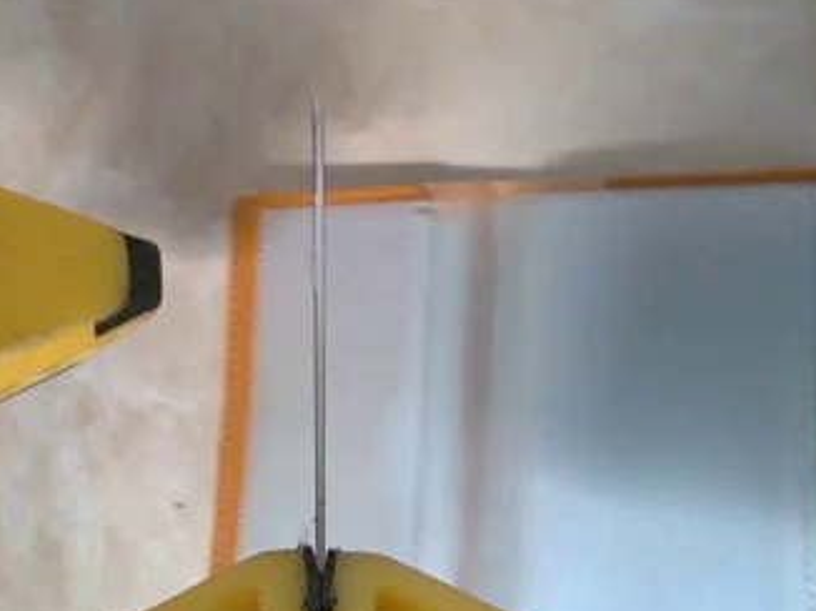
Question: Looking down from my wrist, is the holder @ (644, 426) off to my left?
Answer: no

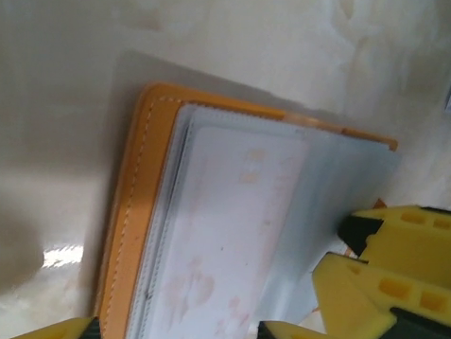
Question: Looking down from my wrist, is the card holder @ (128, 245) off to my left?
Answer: yes

